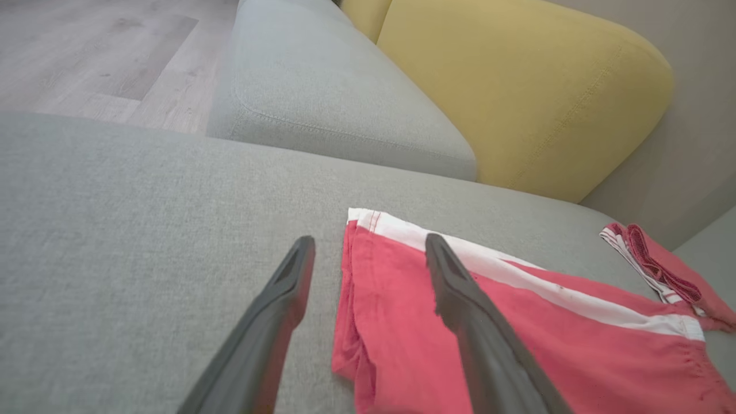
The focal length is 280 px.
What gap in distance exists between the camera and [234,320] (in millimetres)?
154

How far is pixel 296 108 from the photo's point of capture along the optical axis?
46.4cm

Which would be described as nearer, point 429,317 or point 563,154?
point 429,317

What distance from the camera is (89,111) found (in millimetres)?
780

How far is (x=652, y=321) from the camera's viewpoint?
231 millimetres

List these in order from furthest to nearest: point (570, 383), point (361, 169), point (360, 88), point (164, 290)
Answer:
point (360, 88) > point (361, 169) > point (570, 383) > point (164, 290)

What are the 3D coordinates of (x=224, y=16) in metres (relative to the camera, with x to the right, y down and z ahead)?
(-1.032, -1.460, 1.964)

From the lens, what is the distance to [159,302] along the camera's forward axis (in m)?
0.148

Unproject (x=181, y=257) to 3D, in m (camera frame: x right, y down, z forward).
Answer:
(-0.115, 0.024, 0.171)

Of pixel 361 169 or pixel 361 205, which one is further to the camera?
pixel 361 169

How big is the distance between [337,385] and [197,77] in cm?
139.8

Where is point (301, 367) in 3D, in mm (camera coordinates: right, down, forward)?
(-35, 79, 149)

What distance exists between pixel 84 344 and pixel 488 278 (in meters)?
0.259

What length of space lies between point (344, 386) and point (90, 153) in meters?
0.262

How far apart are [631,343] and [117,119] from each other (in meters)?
1.184

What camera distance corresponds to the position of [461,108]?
0.775m

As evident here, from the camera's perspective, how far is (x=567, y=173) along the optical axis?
632 millimetres

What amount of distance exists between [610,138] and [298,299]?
76.5cm

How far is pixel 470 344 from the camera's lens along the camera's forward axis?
0.225 ft

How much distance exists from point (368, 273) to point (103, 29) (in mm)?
1786

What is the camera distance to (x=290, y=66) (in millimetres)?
552

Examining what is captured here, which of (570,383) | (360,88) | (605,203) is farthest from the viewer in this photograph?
(605,203)

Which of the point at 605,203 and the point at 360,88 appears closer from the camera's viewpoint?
the point at 360,88
